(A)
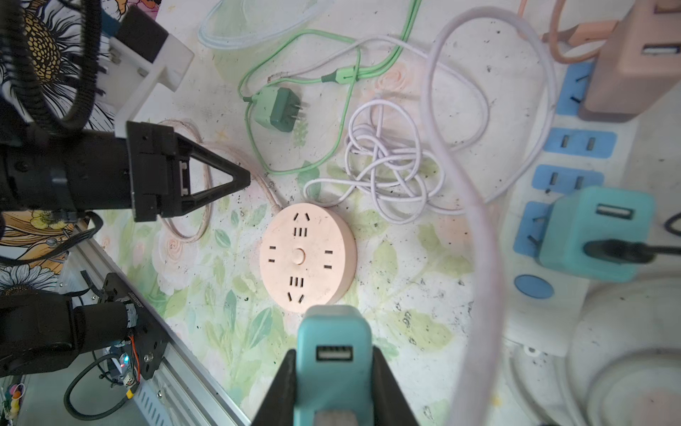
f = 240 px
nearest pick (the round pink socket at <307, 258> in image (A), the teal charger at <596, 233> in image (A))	the teal charger
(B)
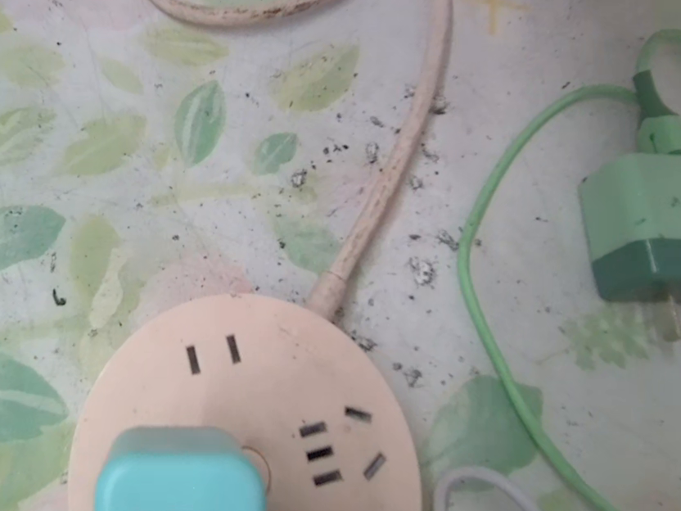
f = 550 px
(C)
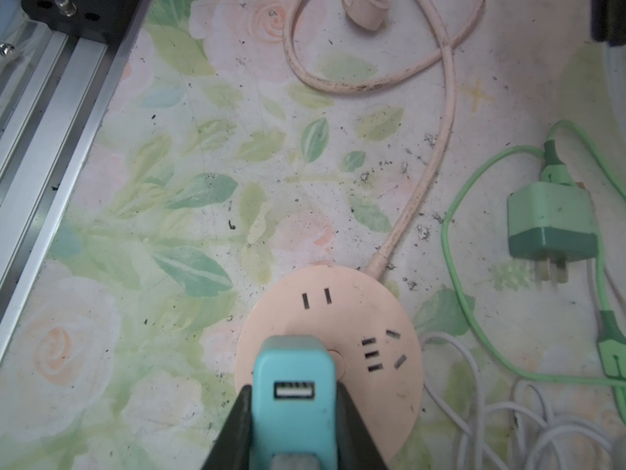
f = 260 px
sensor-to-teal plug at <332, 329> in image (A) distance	79 mm
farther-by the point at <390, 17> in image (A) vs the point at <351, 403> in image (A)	184 mm
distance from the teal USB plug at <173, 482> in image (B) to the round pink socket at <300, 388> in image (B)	96 mm
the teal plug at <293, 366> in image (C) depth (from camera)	74 mm
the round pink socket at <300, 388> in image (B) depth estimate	169 mm
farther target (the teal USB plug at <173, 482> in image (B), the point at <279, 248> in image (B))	the point at <279, 248> in image (B)
